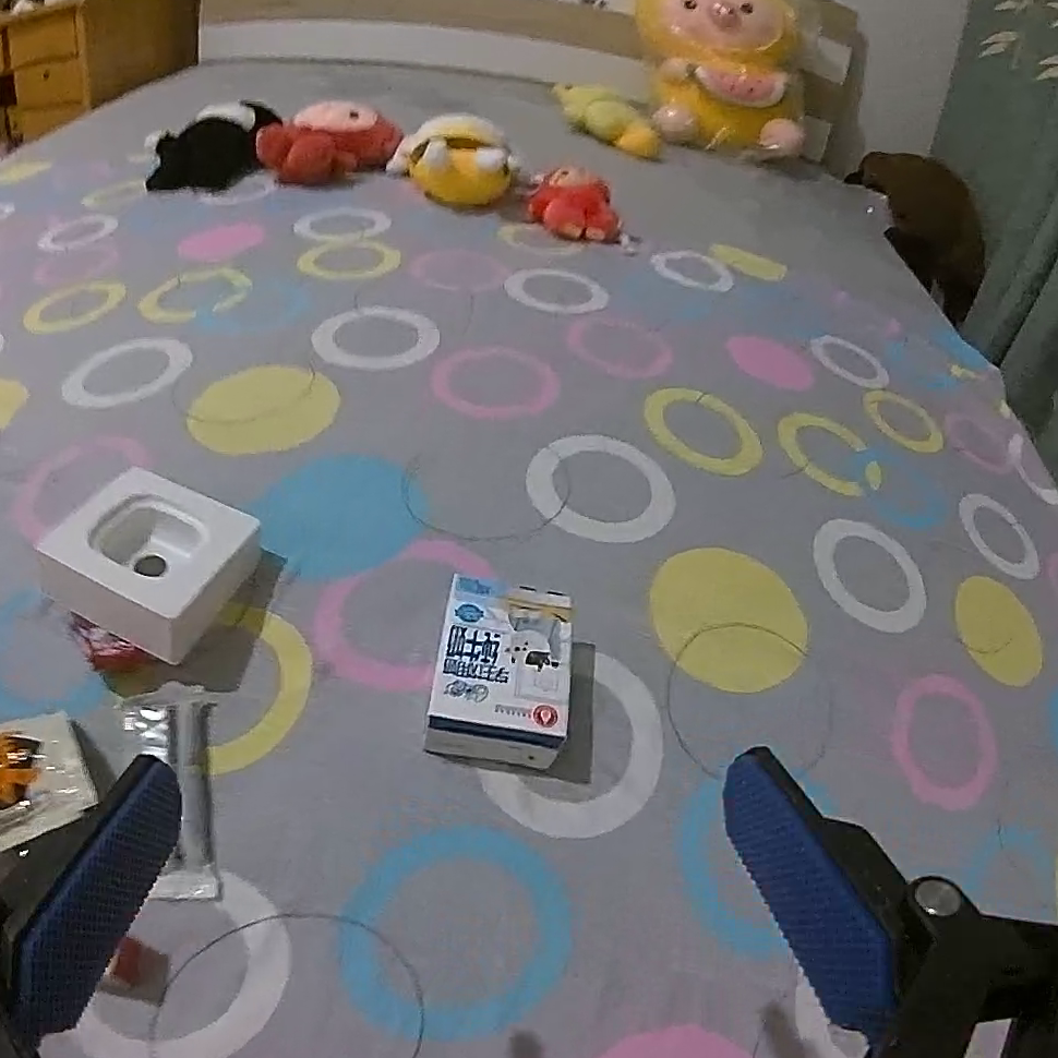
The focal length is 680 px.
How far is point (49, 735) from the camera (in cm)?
26.5
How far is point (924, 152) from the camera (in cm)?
120.2
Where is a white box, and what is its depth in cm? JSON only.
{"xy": [501, 687], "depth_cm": 30.2}
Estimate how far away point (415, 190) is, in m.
0.788
